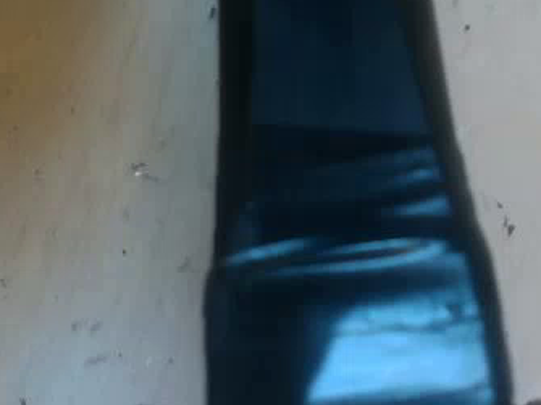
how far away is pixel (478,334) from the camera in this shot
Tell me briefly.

Close to 3.4 in.

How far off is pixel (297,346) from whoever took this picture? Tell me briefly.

3.5 in or so.

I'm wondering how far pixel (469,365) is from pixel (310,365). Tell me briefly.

That's roughly 0.6 in.

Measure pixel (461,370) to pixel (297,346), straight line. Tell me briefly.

Approximately 0.6 in.

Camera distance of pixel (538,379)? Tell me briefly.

About 9.4 in.

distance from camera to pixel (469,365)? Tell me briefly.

Depth: 3.4 in.

